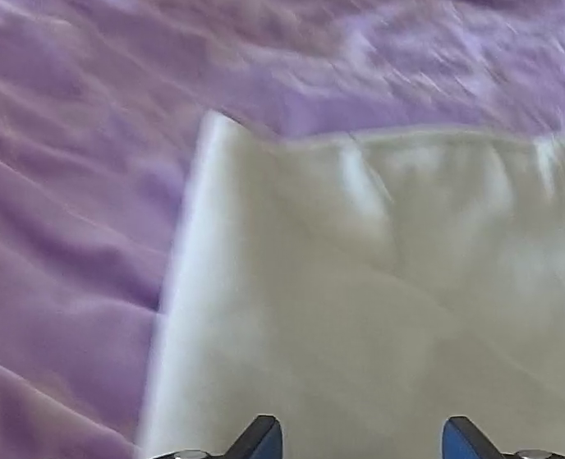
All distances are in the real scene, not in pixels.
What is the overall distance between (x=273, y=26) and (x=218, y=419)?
342 millimetres

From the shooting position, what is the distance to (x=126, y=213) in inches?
10.84

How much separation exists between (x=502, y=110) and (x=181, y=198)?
0.27 m

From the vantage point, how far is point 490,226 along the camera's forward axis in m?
0.34

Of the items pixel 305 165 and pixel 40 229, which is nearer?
pixel 40 229

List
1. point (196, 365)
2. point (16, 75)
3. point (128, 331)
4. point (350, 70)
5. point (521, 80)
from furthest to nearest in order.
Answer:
point (521, 80)
point (350, 70)
point (16, 75)
point (128, 331)
point (196, 365)

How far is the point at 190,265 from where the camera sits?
0.722 feet

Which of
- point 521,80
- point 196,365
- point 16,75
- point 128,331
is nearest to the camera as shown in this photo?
point 196,365

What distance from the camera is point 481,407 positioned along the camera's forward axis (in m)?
0.23

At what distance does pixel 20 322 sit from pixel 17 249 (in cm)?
4.0

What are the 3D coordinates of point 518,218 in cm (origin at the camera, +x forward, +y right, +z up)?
(35.1, 14.2, 0.8)

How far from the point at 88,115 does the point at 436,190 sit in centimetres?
19.9

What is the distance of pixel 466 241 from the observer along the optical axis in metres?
0.32

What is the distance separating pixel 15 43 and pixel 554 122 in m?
0.40

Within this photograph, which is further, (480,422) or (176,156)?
(176,156)

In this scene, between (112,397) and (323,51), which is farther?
(323,51)

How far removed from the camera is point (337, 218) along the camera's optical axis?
0.30 m

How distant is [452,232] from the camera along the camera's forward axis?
324mm

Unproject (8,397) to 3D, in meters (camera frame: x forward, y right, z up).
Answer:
(0.168, -0.084, -0.048)

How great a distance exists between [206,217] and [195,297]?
0.04 metres

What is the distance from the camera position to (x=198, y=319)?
0.20 metres

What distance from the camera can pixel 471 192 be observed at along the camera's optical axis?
354 millimetres

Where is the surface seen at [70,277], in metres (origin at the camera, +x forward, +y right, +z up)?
(0.235, -0.085, -0.018)
